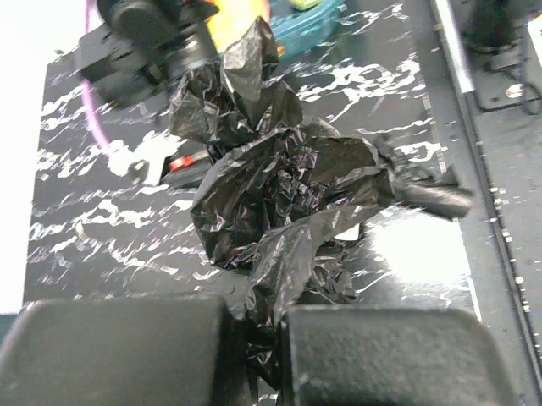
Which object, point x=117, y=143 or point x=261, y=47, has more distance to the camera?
Point x=117, y=143
